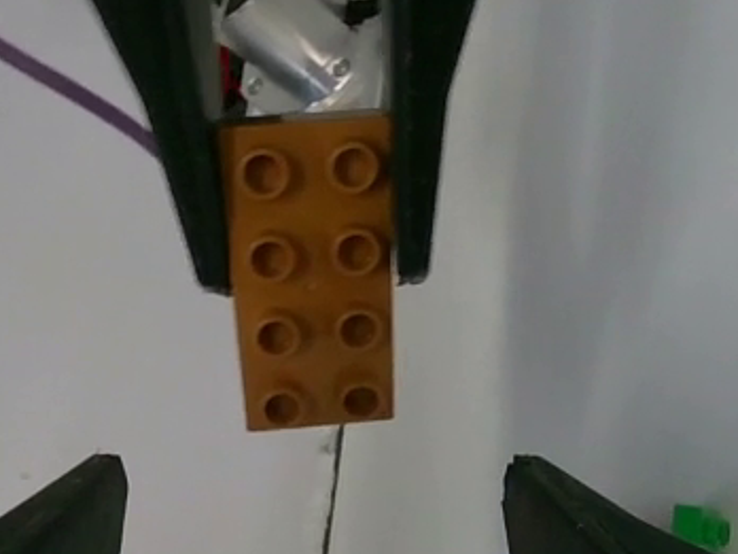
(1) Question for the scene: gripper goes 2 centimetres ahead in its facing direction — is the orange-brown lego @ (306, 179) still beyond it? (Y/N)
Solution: Y.
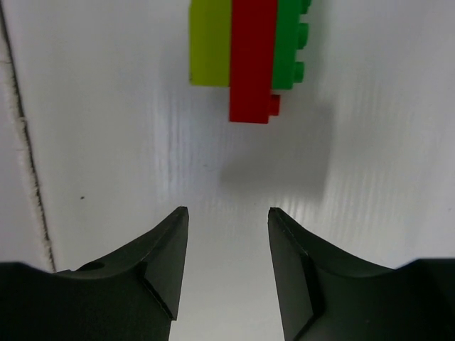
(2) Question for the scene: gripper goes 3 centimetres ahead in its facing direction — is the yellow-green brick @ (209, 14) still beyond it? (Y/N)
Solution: Y.
